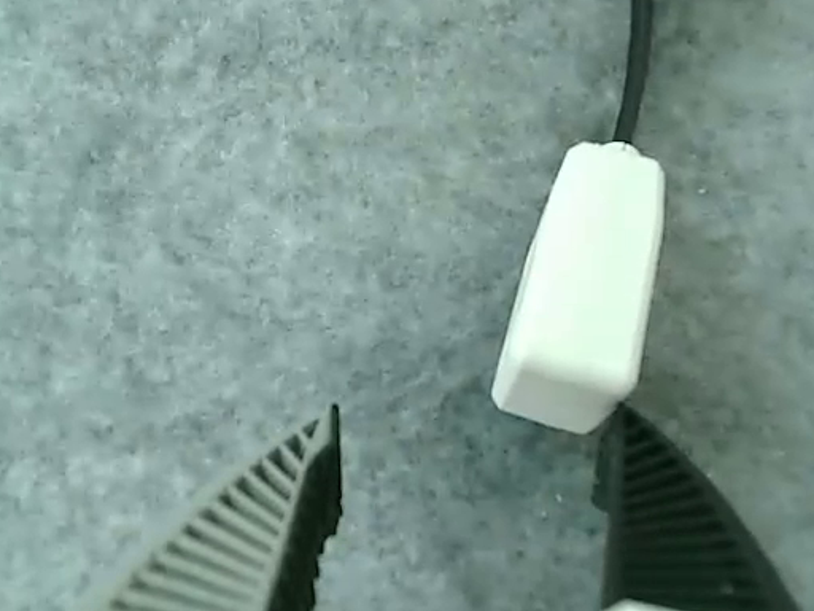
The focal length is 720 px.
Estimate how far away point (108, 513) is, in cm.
15.2
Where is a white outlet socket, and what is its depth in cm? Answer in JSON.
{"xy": [584, 287], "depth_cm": 12.5}
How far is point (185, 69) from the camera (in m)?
0.162
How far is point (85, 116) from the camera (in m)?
0.160
